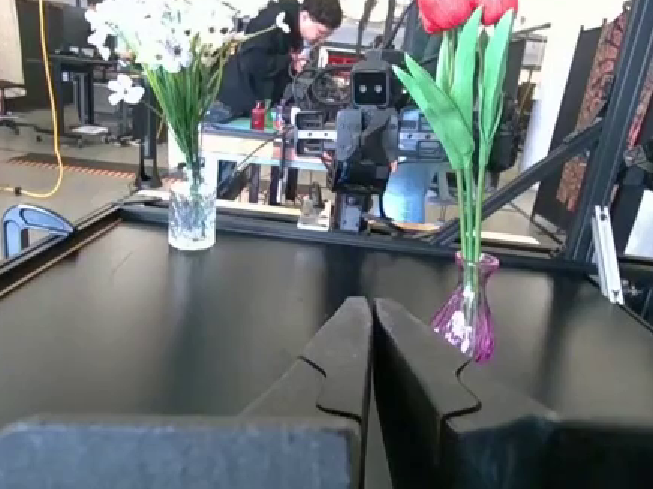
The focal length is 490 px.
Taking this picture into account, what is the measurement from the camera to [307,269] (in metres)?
0.648

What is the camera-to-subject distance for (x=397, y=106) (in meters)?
0.603

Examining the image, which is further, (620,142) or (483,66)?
(620,142)

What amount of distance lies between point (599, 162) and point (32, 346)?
74.7 centimetres

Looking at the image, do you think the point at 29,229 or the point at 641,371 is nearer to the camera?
the point at 641,371

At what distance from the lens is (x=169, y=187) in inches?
25.89

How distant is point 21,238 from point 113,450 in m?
0.704

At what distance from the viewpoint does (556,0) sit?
4.198 meters

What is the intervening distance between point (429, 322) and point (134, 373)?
308 millimetres

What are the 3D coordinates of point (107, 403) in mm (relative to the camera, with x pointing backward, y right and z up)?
(-357, -161, -117)

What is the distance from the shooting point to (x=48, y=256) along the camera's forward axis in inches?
23.00

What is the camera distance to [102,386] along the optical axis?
1.225 ft

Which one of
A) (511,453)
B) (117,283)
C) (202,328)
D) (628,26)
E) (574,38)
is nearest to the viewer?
(511,453)

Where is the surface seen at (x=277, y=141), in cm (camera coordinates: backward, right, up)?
(-181.6, -18.2, 38.7)

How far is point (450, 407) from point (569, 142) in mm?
750

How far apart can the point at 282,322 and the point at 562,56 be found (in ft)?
14.701

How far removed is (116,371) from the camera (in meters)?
0.394

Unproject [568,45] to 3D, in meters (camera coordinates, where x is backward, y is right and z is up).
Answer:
(-4.032, 2.041, 1.682)

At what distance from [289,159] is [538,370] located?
4.733 ft

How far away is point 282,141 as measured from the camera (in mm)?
1801

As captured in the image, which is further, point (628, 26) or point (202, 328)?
point (628, 26)

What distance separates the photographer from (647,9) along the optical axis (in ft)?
2.093

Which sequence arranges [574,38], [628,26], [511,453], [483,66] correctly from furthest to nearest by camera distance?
[574,38]
[628,26]
[483,66]
[511,453]
